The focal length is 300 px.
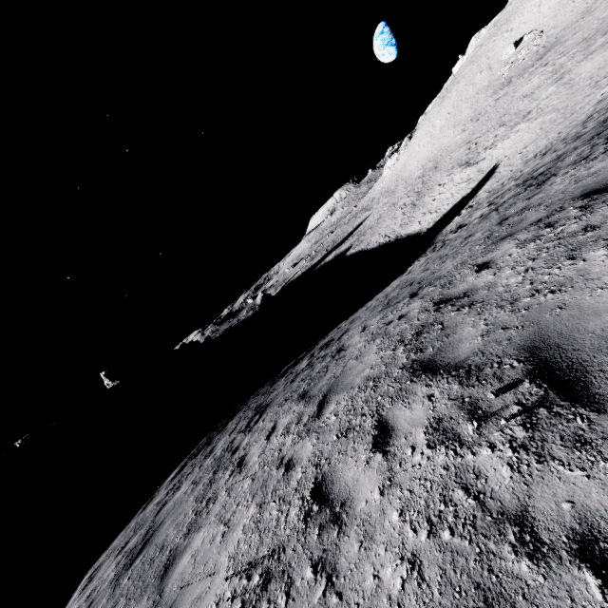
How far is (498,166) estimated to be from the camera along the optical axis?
2747cm

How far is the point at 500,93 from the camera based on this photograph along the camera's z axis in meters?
45.4

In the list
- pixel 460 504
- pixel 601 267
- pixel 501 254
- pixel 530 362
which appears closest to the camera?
pixel 460 504

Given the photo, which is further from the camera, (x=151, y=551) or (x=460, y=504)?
(x=151, y=551)

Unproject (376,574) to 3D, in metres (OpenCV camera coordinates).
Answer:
(0.57, 2.14, 2.40)

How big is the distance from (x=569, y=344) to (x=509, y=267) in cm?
267

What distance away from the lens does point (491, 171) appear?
28.2 meters

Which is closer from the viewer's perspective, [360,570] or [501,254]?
[360,570]

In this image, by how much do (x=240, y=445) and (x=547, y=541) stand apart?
7.84 meters

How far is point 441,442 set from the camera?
116 inches

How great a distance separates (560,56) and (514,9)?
35817 millimetres

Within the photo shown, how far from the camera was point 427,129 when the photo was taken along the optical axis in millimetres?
70250

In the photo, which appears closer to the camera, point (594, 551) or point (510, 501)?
point (594, 551)

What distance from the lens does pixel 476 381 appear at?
3227 mm

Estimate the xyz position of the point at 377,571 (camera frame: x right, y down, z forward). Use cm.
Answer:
(58, 212, 241)

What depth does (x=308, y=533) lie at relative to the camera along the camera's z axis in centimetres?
335

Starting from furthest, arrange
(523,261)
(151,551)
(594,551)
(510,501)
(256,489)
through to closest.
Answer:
(151,551), (256,489), (523,261), (510,501), (594,551)

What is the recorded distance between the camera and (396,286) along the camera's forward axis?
14.7 meters

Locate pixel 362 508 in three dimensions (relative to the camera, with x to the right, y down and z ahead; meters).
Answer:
(0.59, 2.05, 3.05)

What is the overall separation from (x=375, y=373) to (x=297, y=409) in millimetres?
2490

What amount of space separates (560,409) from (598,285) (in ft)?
5.41

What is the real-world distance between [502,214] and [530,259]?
566 cm

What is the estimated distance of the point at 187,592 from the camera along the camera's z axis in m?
4.28
